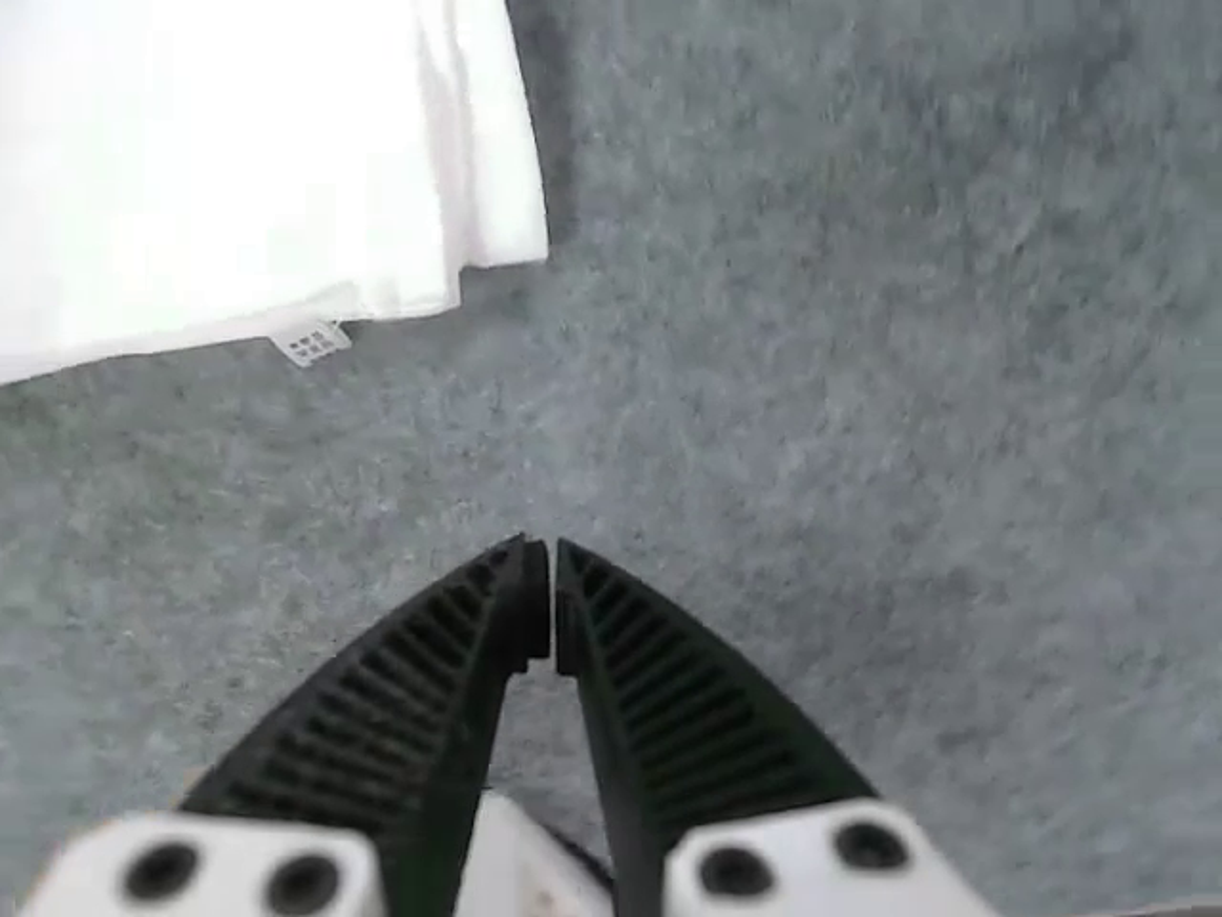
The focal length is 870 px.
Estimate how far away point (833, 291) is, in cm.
20.1
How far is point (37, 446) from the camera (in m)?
0.20
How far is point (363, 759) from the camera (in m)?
0.09
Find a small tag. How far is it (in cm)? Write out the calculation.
Position in the image: (310, 346)
Endpoints: (285, 353), (340, 327)
Span in pixels = √((340 − 285)² + (353 − 327)²) = 61 px
Physical span ≈ 1.4 cm
Distance from the camera = focal length × physical span / span in pixels = 870 × 1.4 / 61 = 20.0 cm
